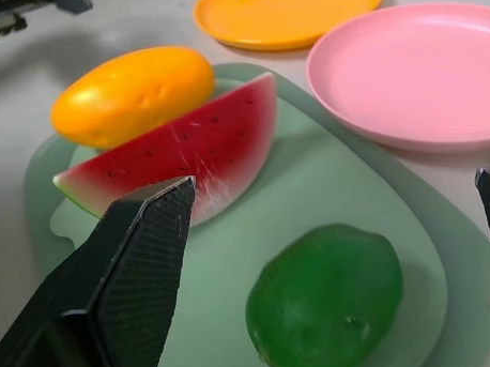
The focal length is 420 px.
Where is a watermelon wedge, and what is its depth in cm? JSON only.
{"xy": [216, 143], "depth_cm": 24.5}
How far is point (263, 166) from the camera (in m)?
0.278
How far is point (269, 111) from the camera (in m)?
0.263
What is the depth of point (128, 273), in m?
0.065
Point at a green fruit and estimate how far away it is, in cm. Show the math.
Location: (323, 301)
Endpoints: (273, 259), (378, 342)
Size in the image = sqrt((378 - 273)^2 + (342 - 259)^2) = 134 px
Actual size ≈ 5.2 cm
Depth = focal length * actual size / size in the image = 420 * 5.2 / 134 = 16.3 cm
